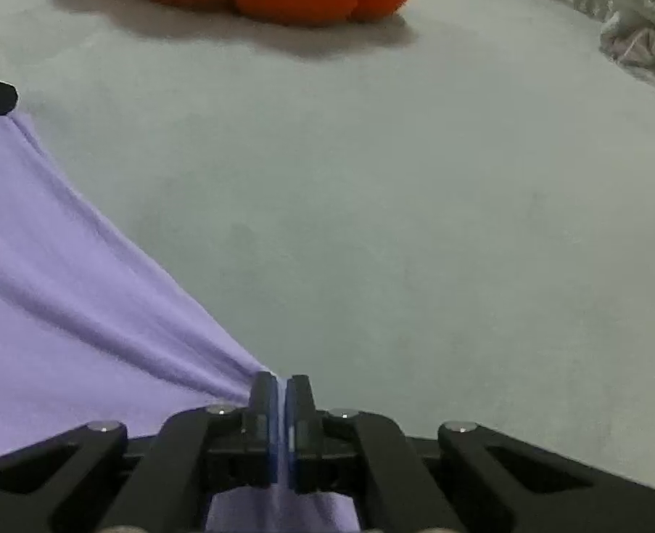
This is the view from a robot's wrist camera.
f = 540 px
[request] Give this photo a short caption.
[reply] Black gripper holding purple fabric
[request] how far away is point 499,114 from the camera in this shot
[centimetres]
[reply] Roughly 44.8 cm.
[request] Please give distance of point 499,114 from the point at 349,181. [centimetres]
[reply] My estimate is 21.7 cm.
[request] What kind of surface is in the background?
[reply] A plain, pale grey surface
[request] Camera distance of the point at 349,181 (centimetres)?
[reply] It's 30.7 cm away.
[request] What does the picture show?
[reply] A black robotic gripper pinches a piece of light purple fabric above a pale grey surface, with part of something orange at the top edge.
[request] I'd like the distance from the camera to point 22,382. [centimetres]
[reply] Point 22,382 sits about 15.9 cm away.
